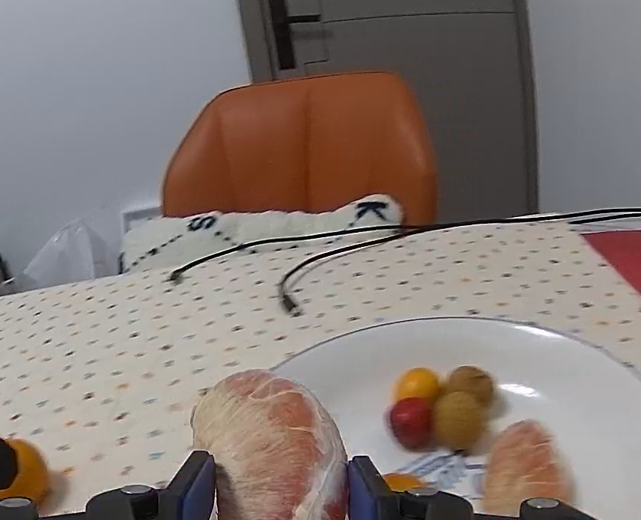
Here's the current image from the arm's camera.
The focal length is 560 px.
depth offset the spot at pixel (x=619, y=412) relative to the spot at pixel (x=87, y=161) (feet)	-4.9
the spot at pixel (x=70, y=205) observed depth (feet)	5.8
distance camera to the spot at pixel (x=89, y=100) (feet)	5.5
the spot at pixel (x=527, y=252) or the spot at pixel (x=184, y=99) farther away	spot at pixel (x=184, y=99)
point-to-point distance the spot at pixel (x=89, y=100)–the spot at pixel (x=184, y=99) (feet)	1.0
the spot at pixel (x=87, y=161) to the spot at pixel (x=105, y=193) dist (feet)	0.4
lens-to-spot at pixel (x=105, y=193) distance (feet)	5.8
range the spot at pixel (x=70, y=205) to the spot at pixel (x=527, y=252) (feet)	5.5
